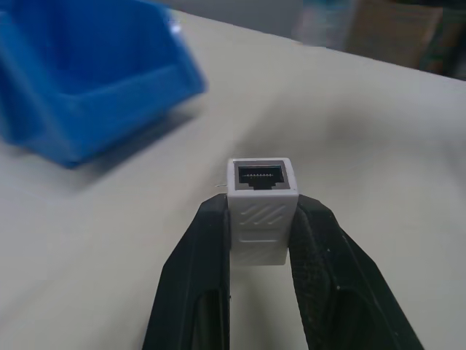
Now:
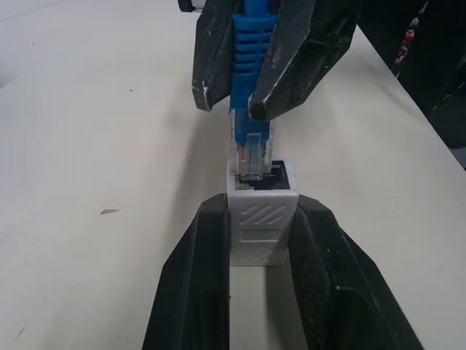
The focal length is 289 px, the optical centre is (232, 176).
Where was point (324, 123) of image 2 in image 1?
out of view
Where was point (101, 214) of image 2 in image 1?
hidden
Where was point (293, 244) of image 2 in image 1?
on the gripper
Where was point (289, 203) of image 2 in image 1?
on the gripper
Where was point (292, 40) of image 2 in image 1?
out of view
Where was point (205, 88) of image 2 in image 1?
moved
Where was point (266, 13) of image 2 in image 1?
out of view
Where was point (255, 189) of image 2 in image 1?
moved
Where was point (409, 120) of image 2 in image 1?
out of view
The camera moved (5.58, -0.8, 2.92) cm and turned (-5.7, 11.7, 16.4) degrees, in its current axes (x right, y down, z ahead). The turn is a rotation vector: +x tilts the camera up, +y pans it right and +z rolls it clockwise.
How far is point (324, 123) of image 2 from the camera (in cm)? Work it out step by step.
Same point in image 1: out of view, so can't triangulate
Depth by eye ≈ 18.0 cm
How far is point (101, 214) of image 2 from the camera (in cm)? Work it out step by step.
Same point in image 1: hidden, so can't triangulate
Depth by eye ≈ 12.0 cm
